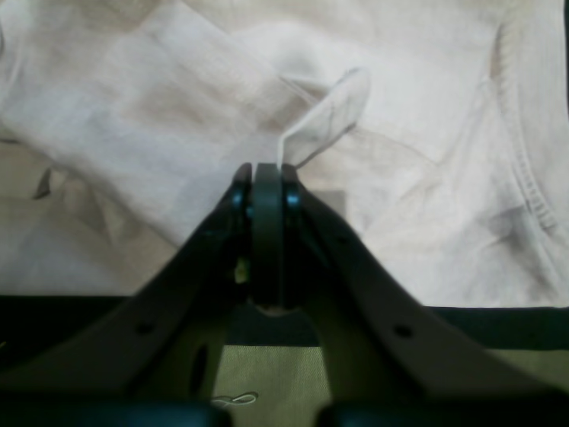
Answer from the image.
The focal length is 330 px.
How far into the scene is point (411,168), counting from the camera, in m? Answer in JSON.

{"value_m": 0.164}

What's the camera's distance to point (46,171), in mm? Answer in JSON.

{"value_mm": 173}

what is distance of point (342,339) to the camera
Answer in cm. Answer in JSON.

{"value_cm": 7.3}

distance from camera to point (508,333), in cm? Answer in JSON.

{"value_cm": 19.8}

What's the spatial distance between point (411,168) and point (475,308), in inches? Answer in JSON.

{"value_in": 3.7}

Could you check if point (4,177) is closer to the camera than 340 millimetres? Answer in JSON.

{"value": true}

